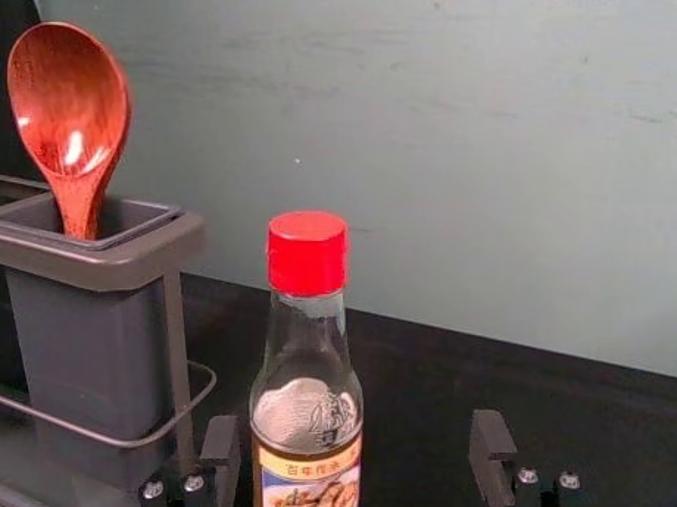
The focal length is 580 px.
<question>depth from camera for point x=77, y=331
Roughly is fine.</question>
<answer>The range from the camera to point x=77, y=331 is 0.23 m.</answer>
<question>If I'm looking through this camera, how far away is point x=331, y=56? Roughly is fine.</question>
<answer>Point x=331, y=56 has a depth from the camera of 0.73 m.</answer>
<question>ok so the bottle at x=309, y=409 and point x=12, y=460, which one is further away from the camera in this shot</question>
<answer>Ranking the bottle at x=309, y=409 and point x=12, y=460 by depth, the farther comes out as point x=12, y=460.</answer>
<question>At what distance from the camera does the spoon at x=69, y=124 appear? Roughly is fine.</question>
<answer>The depth at the spoon at x=69, y=124 is 0.25 m.</answer>
